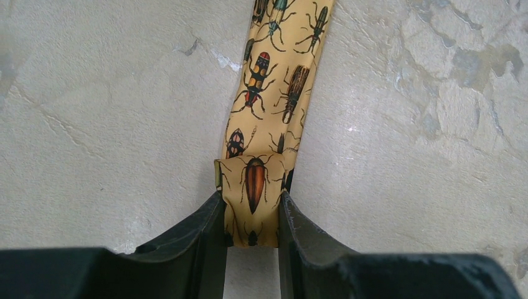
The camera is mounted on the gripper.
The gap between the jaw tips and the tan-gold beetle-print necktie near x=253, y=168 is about 2.5 centimetres.
